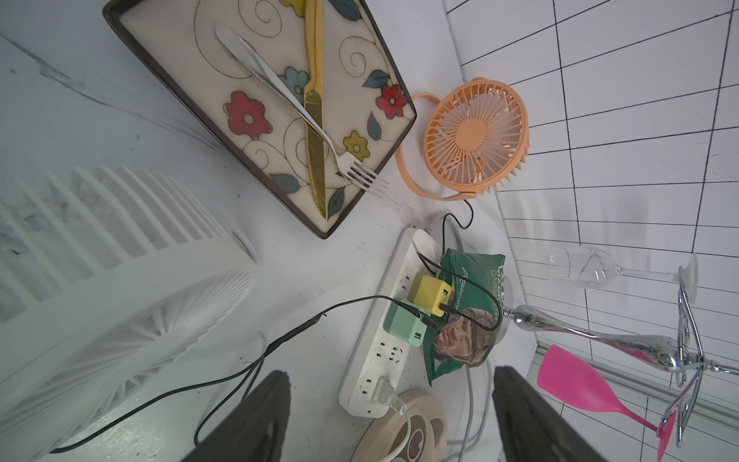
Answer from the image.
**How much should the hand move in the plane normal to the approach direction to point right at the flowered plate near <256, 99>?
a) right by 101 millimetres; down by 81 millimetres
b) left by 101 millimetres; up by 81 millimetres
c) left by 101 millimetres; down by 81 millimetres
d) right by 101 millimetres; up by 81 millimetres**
b

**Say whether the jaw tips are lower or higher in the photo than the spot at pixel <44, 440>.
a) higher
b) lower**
a

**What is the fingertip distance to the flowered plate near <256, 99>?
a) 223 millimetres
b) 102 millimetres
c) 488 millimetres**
a

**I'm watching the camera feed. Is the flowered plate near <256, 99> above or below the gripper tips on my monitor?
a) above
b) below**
a

